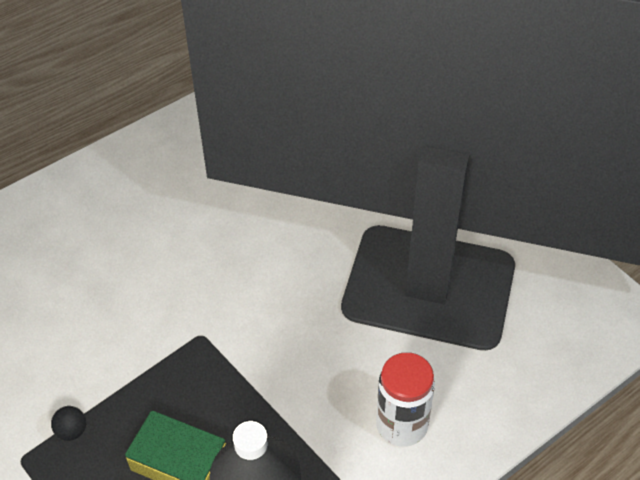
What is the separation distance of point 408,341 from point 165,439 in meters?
0.347

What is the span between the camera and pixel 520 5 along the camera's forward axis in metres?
0.990

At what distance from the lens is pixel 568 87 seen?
3.454ft

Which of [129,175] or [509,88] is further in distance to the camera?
[129,175]

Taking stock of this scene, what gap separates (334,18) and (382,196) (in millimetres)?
277

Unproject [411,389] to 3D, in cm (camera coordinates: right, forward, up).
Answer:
(10.5, 115.1, -17.1)

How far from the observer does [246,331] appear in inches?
53.17

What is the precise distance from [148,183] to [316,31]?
1.708ft

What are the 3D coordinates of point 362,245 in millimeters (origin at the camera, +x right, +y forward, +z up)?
(60, 1427, -8)

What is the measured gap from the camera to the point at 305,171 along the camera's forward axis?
1269mm

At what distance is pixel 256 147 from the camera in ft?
4.130

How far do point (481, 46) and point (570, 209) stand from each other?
0.258 m

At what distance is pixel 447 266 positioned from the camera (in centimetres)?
129.7

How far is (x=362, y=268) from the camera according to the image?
1.402 meters

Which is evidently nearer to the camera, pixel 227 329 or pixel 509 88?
pixel 509 88

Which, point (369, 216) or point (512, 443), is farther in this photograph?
point (369, 216)

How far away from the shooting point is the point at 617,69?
101.8 centimetres
